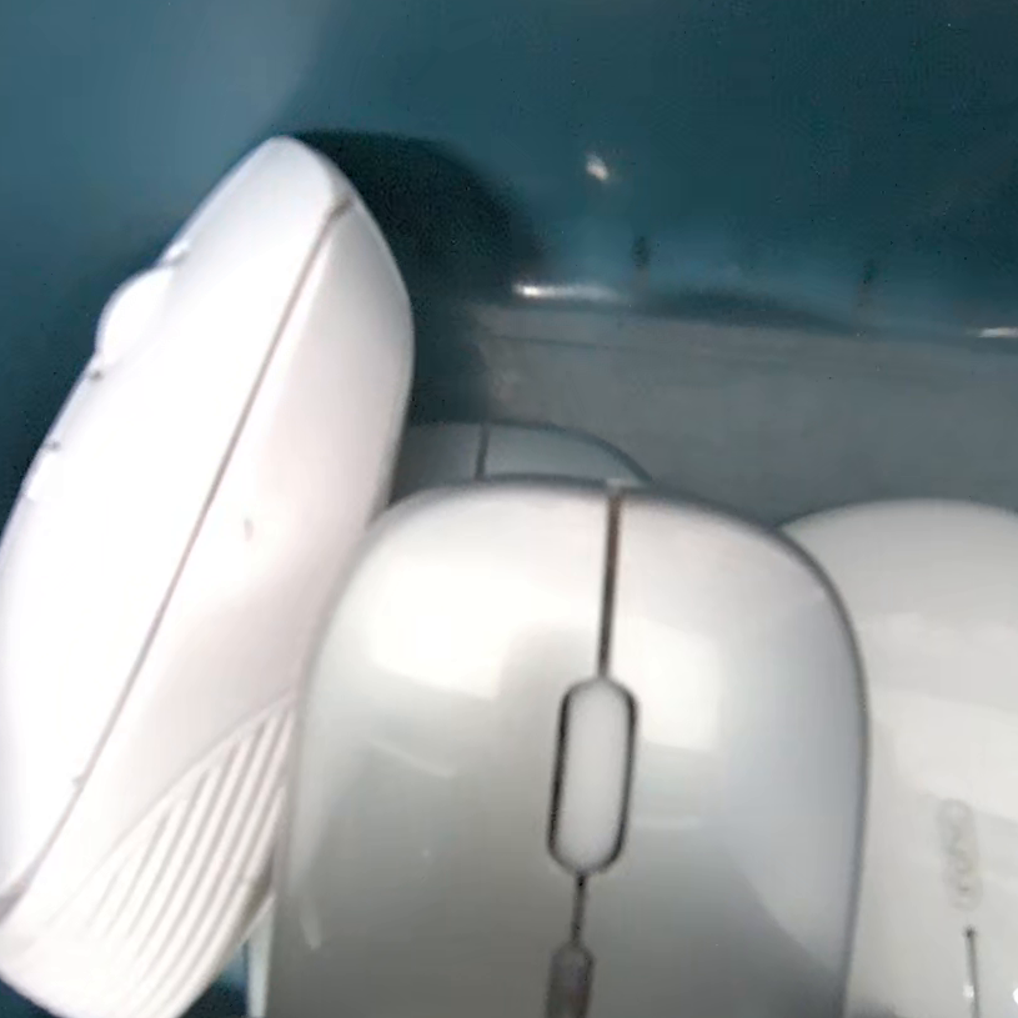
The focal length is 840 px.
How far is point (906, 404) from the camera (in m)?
0.124
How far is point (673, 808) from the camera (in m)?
0.088
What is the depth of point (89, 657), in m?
0.080
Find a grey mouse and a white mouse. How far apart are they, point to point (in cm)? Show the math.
Grey mouse: pixel (573, 847), depth ~ 8.7 cm
White mouse: pixel (215, 462), depth ~ 8.2 cm
Difference across the image ~ 5.1 cm
Depth difference = 8.7 - 8.2 = 0.5 cm
Straight-line distance = sqrt(difference across the image**2 + depth difference**2) = sqrt(5.1**2 + 0.5**2) = 5.1 cm
